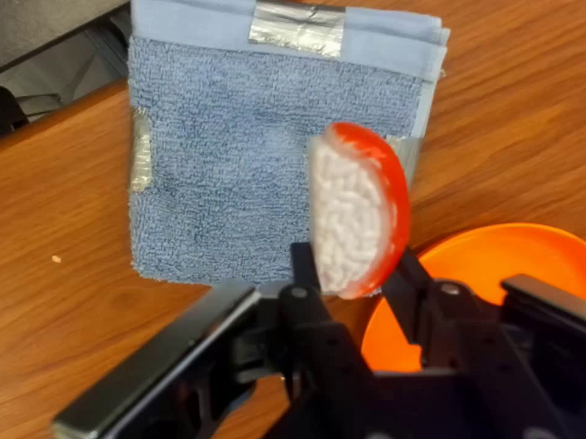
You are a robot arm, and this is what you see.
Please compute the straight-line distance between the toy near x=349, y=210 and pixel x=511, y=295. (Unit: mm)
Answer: 51
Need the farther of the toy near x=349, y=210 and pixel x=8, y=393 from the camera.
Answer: pixel x=8, y=393
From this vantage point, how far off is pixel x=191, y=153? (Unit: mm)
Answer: 250
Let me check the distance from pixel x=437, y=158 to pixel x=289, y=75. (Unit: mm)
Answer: 112
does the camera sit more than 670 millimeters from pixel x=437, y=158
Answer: No
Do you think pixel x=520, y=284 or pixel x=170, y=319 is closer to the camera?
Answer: pixel x=520, y=284
